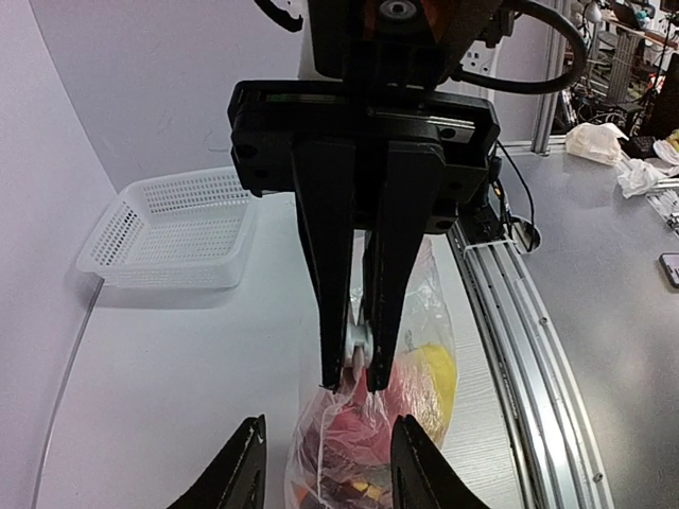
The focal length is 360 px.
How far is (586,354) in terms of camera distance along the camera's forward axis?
1.355ft

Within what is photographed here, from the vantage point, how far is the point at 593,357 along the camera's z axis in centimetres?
40.7

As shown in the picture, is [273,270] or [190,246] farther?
[190,246]

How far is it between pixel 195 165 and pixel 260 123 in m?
0.732

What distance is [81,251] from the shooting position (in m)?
0.646

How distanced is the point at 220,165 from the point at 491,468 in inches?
30.02

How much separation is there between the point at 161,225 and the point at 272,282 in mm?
344

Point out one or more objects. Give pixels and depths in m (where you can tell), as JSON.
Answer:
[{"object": "basket", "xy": [170, 228], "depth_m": 0.750}, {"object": "bag", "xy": [361, 435]}]

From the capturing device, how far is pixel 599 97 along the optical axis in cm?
208.7

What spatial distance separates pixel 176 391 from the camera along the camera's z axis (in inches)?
18.87

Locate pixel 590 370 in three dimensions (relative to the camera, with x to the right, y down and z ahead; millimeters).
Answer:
(365, 171, 395)

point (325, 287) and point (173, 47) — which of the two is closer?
point (325, 287)

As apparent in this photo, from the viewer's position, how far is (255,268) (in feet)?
2.085

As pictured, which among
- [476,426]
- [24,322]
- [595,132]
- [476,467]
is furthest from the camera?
[595,132]

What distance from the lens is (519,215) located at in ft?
2.036

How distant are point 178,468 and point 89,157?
2.261 feet

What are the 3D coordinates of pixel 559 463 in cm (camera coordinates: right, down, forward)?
(27.8, 26.0, 32.1)

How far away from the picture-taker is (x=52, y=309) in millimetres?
537
